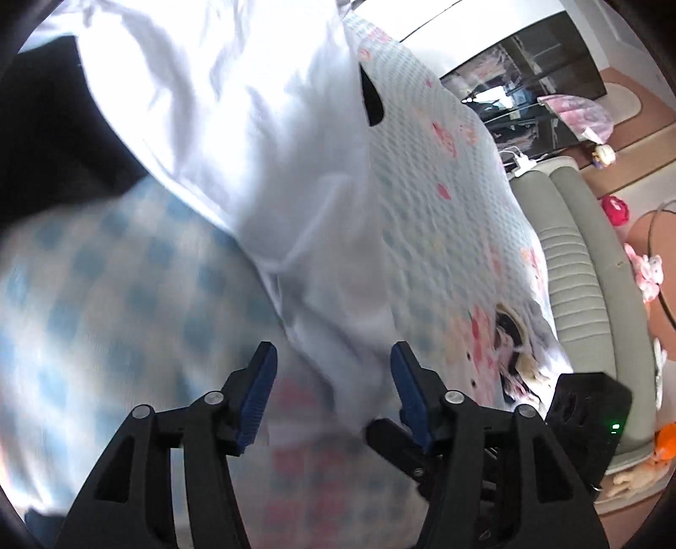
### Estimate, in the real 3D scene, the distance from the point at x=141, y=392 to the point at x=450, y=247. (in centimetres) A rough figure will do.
~39 centimetres

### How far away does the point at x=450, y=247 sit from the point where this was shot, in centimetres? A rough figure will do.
~36 centimetres

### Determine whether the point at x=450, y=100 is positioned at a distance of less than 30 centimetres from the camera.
no

